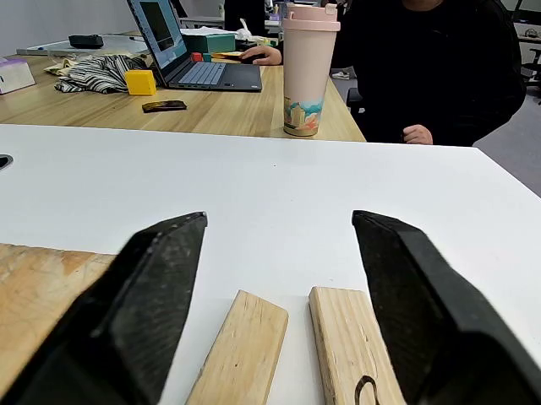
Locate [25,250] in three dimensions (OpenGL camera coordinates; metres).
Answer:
(-0.182, -0.029, -0.185)

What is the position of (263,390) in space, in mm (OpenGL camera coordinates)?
(-6, -92, -132)

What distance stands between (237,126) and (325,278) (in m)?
0.375

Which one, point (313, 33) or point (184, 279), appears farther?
point (313, 33)

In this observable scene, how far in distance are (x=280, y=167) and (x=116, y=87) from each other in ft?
1.689

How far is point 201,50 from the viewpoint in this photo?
3.362 ft

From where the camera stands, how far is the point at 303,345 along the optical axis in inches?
6.74

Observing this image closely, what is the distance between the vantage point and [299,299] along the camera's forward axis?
0.650 feet

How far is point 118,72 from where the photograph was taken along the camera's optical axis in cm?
65.2

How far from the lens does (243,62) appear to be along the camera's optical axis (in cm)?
98.1

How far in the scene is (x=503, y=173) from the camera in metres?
0.398

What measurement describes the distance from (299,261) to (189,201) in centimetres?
14.7

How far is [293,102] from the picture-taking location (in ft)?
1.411

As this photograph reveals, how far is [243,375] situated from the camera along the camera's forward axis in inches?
5.38

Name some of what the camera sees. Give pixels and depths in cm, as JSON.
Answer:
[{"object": "outermost leg", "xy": [351, 341], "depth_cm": 15.2}, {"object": "tall cup", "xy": [308, 67], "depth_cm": 38.8}]

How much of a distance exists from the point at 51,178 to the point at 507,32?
1.017 m

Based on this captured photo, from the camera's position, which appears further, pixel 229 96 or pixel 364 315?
pixel 229 96

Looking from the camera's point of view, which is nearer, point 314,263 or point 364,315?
point 364,315
